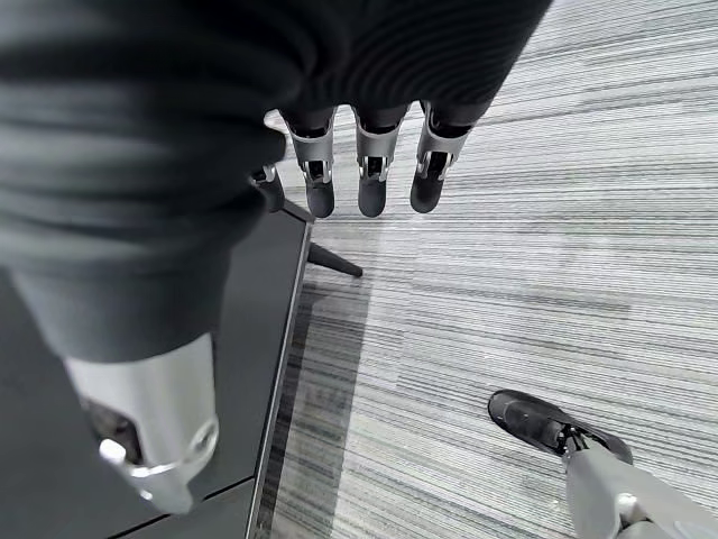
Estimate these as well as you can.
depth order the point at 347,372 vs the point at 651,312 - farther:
The point at 347,372.
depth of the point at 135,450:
7 cm.
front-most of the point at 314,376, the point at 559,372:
The point at 559,372.
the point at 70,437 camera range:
29 cm.
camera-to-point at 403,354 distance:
67 cm.
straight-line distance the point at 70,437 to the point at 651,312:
70 cm.
